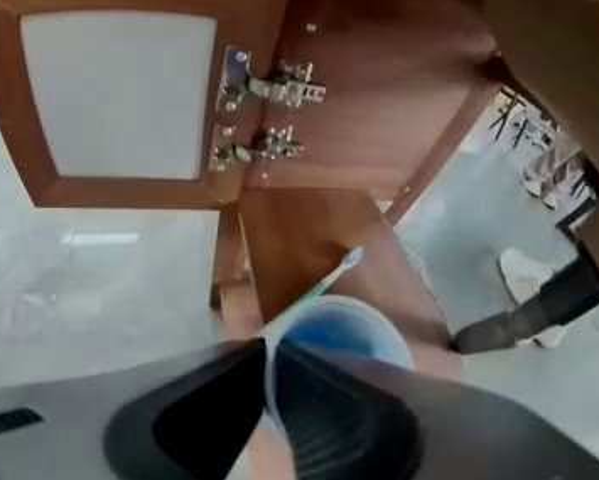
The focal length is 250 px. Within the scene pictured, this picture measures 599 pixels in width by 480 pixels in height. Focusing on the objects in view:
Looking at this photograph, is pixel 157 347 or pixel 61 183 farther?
pixel 157 347

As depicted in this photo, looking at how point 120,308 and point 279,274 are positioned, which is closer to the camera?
point 279,274

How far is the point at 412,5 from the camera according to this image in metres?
0.183

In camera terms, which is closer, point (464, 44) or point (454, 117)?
point (464, 44)

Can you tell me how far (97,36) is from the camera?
0.124m

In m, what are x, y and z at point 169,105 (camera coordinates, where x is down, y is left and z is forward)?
(-0.123, 0.119, 0.196)

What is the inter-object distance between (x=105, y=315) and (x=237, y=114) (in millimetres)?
598

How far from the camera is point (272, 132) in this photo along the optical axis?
26.6 centimetres

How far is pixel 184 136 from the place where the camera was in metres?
0.228

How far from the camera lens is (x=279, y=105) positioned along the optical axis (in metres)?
0.244

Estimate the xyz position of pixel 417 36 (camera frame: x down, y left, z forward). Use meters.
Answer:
(-0.214, -0.134, 0.213)

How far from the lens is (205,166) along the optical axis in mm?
265

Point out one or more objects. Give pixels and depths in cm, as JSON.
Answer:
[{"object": "blue cup", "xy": [348, 327], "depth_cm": 13.3}]

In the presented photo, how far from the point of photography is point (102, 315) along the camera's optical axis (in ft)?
1.684

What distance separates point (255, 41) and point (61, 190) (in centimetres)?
27.9

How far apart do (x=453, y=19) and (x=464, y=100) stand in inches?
5.08

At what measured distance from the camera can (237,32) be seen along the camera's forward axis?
0.521 feet

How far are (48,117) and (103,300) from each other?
53.0 cm
